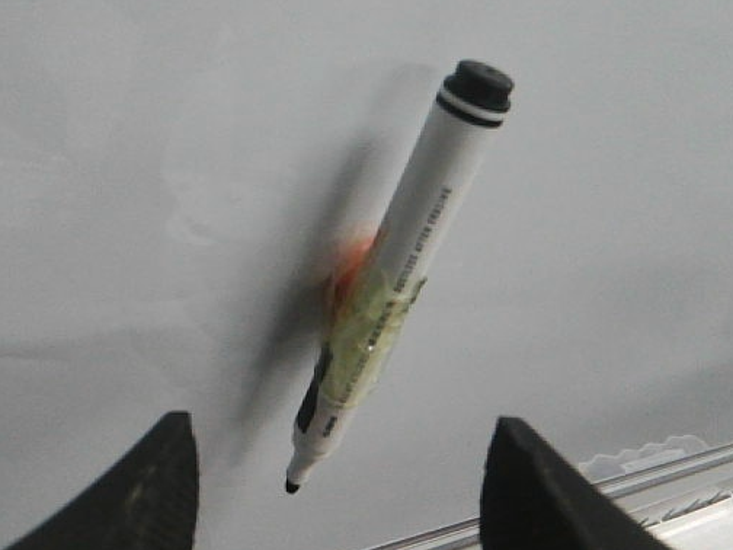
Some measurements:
Please compare the point at (517, 213) and the whole marker located at (391, 291) and say which is nearer to the camera.
Answer:
whole marker located at (391, 291)
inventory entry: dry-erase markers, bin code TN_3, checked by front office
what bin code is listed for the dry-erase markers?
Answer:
TN_3
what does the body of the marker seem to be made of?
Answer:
plastic
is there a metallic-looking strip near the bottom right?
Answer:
yes, a shiny strip runs along the bottom right.
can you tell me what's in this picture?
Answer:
a white and black marker with some yellowish tape-like material around it is up against a plain grey-white surface, with two dark gripper fingers at the bottom.
